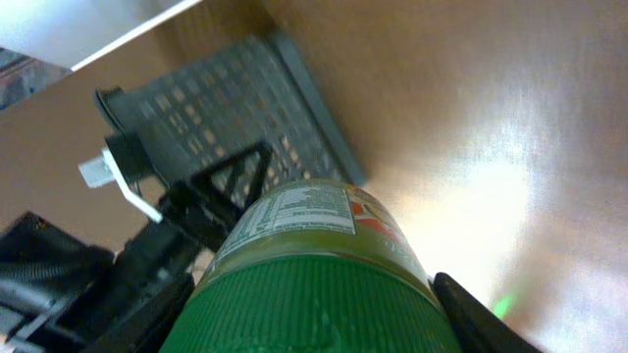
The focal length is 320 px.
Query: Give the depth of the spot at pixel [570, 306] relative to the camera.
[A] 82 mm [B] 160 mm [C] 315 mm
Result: C
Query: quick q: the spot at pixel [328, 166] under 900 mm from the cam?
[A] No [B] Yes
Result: B
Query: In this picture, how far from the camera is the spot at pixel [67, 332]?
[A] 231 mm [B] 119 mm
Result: A
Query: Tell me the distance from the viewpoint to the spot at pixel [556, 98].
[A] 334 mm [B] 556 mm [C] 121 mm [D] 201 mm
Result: D
